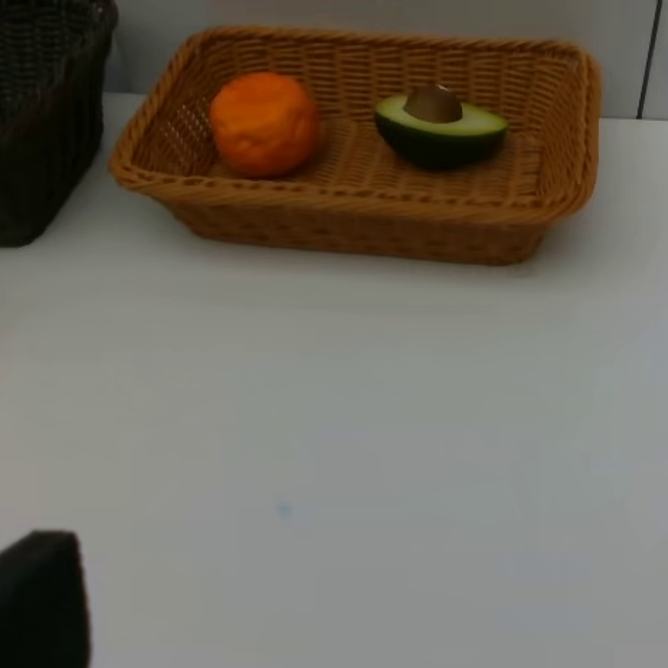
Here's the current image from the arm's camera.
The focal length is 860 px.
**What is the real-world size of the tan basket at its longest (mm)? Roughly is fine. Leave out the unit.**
296

